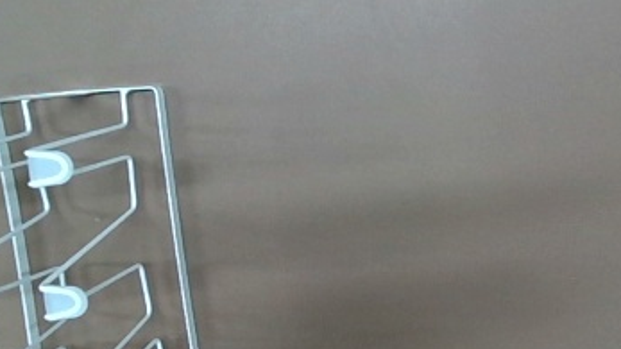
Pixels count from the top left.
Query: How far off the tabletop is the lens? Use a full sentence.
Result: The lens's height over the tabletop is 540 mm.
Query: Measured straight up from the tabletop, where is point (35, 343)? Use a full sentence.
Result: Relative to the tabletop, the height of point (35, 343) is 17 mm.
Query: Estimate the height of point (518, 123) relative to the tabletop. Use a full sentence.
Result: Relative to the tabletop, the height of point (518, 123) is 0 mm.
